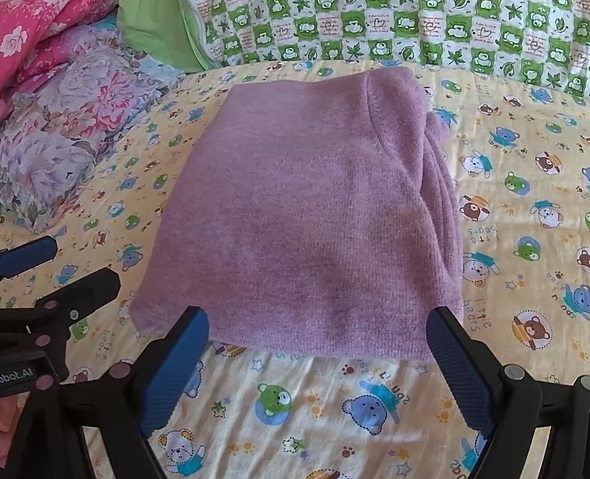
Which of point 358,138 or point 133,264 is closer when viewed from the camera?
point 358,138

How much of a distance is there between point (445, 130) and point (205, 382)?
1.047 feet

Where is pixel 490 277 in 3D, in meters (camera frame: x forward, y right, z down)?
(0.193, 0.149, 0.031)

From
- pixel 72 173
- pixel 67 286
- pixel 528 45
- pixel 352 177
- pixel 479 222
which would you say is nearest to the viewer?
pixel 67 286

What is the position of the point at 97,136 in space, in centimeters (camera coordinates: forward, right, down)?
(46.2, -38.5, -19.3)

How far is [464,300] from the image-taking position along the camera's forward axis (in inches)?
7.54

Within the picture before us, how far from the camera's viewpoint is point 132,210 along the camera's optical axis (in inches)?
13.45

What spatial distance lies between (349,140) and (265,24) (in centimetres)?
35.1

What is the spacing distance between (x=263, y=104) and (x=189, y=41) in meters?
0.370

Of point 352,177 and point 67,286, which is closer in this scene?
point 67,286

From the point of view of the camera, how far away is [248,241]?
7.39 inches

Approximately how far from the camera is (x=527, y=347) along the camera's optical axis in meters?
0.142

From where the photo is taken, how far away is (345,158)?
212mm

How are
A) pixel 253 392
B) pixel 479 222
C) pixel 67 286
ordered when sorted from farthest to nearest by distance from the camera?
pixel 479 222 → pixel 253 392 → pixel 67 286

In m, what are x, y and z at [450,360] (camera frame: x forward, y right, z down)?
(0.084, 0.051, 0.041)

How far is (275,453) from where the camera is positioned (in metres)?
0.145

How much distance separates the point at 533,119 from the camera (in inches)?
10.08

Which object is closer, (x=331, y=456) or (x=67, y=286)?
(x=67, y=286)

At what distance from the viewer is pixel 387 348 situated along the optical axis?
14.1cm

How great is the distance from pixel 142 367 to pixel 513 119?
40.5 cm

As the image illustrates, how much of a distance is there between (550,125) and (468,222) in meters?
0.197

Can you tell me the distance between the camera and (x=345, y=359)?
7.12 inches

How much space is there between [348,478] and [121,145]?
1.919 ft
